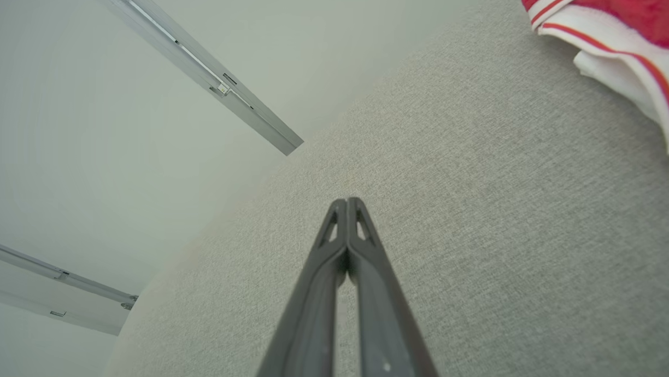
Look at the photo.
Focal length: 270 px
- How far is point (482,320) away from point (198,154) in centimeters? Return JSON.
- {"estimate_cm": 79.8}
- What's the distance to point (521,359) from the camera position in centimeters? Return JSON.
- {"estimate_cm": 11.9}
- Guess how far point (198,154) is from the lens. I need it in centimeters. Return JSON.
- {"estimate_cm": 76.5}
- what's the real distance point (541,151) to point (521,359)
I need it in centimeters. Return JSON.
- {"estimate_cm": 11.7}
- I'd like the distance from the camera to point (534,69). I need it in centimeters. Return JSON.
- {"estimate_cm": 19.8}
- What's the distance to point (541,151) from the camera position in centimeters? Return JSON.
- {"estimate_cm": 16.1}
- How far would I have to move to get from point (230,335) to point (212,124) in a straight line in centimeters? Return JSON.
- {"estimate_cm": 59.7}
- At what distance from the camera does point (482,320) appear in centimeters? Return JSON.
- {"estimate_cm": 13.6}
